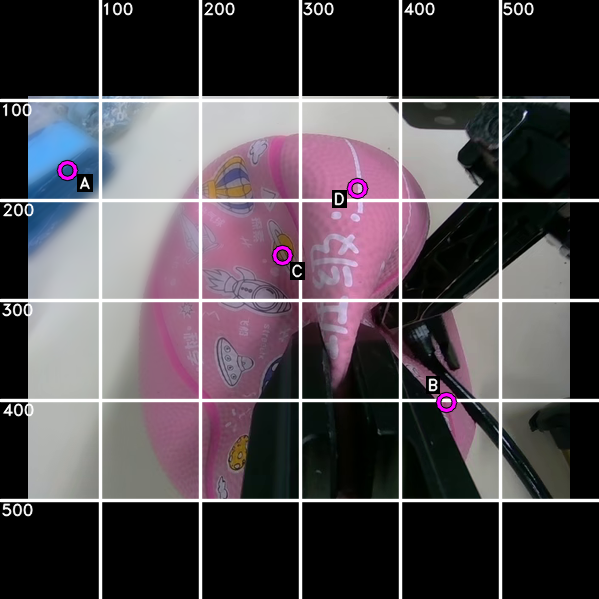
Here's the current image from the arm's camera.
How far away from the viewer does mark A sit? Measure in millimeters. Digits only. 351
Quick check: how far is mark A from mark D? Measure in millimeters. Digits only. 386
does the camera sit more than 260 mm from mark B no
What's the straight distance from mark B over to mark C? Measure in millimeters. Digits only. 82
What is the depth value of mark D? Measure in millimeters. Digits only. 89
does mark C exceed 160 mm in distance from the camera no
